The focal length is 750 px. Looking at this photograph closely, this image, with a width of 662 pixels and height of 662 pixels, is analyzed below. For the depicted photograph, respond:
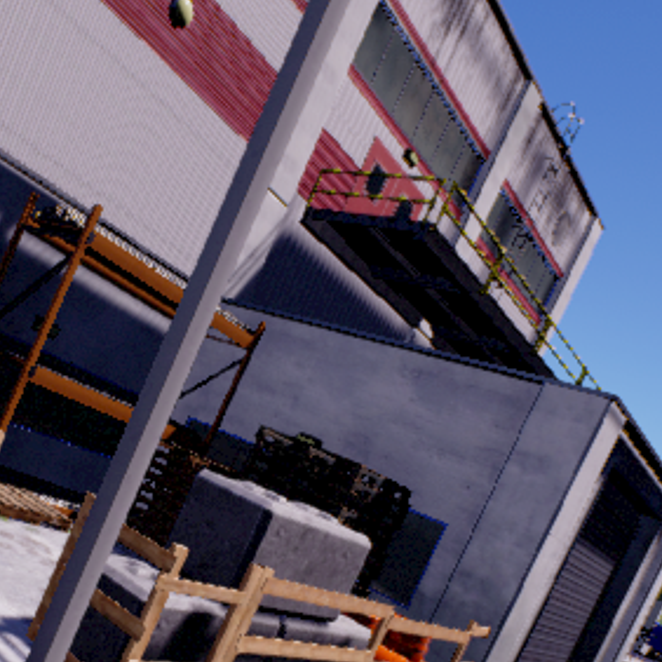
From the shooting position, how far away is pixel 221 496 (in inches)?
260

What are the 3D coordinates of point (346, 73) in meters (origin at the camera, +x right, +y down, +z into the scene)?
(0.09, -5.28, 18.05)

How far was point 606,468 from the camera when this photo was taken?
13139 mm

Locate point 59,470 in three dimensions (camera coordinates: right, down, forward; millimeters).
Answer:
(-5332, 2716, 13957)

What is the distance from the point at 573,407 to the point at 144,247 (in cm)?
788

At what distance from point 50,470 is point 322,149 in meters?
9.43

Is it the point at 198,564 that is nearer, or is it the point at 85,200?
the point at 198,564

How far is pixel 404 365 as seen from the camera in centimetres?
1363

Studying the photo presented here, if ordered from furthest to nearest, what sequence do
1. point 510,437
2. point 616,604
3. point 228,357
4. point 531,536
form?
point 616,604 > point 228,357 > point 510,437 > point 531,536

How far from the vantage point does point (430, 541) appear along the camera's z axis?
12253 millimetres

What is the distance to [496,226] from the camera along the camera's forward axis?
2591 cm

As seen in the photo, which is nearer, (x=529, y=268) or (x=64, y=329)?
(x=64, y=329)

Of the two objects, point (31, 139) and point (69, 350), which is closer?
point (31, 139)

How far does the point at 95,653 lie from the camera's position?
535 centimetres

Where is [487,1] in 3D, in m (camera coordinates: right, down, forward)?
(3.50, -7.84, 22.13)

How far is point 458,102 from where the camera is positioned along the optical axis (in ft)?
73.0

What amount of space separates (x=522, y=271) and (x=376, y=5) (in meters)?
11.9

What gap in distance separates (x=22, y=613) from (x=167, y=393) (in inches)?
127

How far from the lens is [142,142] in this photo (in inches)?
559

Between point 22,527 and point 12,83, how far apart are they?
6.93 meters

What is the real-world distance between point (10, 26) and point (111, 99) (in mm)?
2108

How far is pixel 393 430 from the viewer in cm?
1323

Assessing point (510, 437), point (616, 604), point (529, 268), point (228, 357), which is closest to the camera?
point (510, 437)
